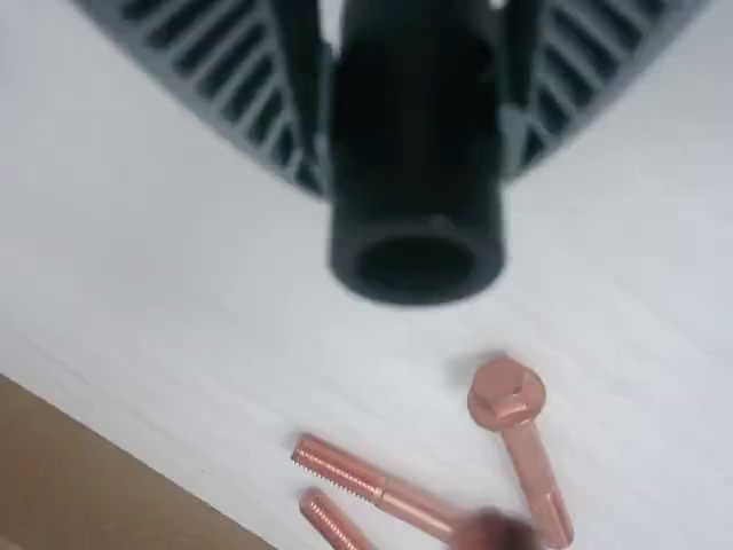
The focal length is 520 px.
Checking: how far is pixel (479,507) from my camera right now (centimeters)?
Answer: I'd estimate 20.4 centimeters.
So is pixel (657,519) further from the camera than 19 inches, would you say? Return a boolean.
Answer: false
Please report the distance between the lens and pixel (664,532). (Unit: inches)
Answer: Pixel (664,532) sits about 7.8 inches away.
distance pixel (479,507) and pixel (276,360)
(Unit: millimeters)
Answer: Close to 102 millimeters.
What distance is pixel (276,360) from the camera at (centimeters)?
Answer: Close to 23.1 centimeters.
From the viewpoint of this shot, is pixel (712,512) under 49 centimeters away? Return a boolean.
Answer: true
